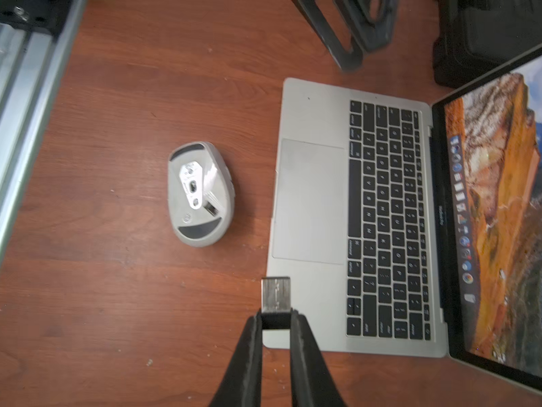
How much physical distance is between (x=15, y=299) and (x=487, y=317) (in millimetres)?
475

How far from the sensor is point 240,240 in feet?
0.87

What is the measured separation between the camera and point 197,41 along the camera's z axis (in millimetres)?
303

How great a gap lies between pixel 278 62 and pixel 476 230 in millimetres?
305

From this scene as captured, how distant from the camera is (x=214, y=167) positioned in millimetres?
232

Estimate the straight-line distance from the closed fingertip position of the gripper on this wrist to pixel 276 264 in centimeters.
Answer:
16.2

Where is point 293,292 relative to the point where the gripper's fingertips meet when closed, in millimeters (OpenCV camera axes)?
(21, 43, 158)

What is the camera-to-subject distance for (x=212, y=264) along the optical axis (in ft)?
0.84

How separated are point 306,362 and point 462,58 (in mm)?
388

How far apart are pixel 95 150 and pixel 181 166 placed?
0.12m

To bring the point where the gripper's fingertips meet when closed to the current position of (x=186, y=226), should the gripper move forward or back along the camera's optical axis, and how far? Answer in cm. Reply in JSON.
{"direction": "forward", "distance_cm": 13.0}

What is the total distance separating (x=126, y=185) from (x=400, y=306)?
0.34m

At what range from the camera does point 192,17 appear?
1.014 ft

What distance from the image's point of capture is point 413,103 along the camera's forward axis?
314mm

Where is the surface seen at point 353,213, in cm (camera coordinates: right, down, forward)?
(10.1, 1.1, 27.7)

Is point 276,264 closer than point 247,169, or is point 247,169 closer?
point 276,264

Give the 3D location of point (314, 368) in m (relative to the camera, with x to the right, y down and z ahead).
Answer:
(0.013, 0.044, 0.066)

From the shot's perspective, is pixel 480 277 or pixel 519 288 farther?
pixel 480 277

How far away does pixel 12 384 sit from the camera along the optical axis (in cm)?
22.3

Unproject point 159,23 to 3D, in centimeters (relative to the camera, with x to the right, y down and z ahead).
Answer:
(-14.8, -22.3, 30.2)

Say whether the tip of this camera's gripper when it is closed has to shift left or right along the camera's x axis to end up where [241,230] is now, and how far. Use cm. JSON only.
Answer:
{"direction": "left", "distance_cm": 3.7}

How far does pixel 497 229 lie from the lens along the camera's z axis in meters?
0.23

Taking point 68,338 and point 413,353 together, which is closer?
point 68,338

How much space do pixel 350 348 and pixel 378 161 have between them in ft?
0.69

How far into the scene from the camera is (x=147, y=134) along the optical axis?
276 millimetres
